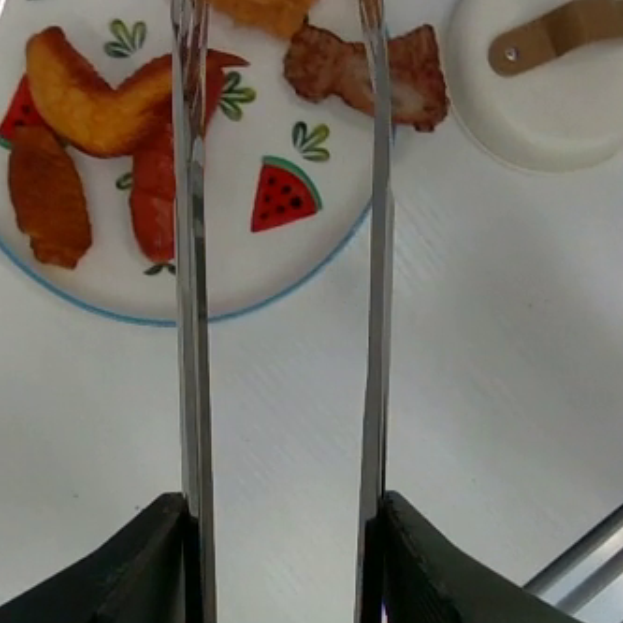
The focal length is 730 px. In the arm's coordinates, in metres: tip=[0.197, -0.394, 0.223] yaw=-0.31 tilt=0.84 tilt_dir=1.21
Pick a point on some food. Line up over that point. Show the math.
Food: pixel (43, 176)
Where the gripper would land: (263, 444)
Gap right in the picture ~ -0.098 m
Gap up in the picture ~ 0.123 m
Picture right, in the arm's axes = (cos(yaw), sin(yaw)) = (cos(-0.31), sin(-0.31)) = (0.952, -0.305)
Picture up, in the arm's axes = (-sin(yaw), cos(yaw)) = (0.305, 0.952)
Move = gap right * picture right + gap up * picture up = -0.098 * (0.952, -0.305) + 0.123 * (0.305, 0.952) = (-0.056, 0.147) m
Goal = tip + move = (0.197, -0.394) + (-0.056, 0.147) = (0.141, -0.247) m
Distance to move = sqrt((-0.056)**2 + 0.147**2) = 0.157 m
Lined up before the move (within 0.02 m)? 0.157 >= 0.02, so no
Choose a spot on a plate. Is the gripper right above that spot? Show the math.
Plate: pixel (268, 135)
Where the gripper would land: (263, 444)
Gap right in the picture ~ 0.004 m
Gap up in the picture ~ 0.146 m
Picture right, in the arm's axes = (cos(yaw), sin(yaw)) = (cos(-0.31), sin(-0.31)) = (0.952, -0.305)
Picture up, in the arm's axes = (-sin(yaw), cos(yaw)) = (0.305, 0.952)
Move = gap right * picture right + gap up * picture up = 0.004 * (0.952, -0.305) + 0.146 * (0.305, 0.952) = (0.048, 0.138) m
Goal = tip + move = (0.197, -0.394) + (0.048, 0.138) = (0.245, -0.256) m
Distance to move = sqrt(0.048**2 + 0.138**2) = 0.146 m
Lined up (within 0.02 m)? 0.146 >= 0.02, so no
